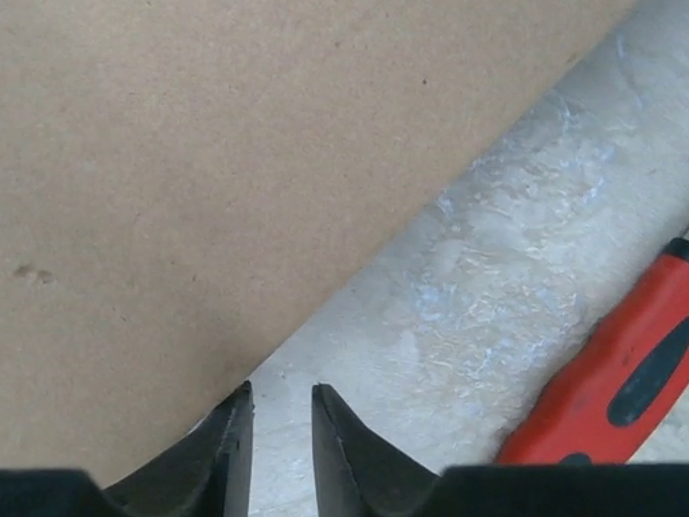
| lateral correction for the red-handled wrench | right |
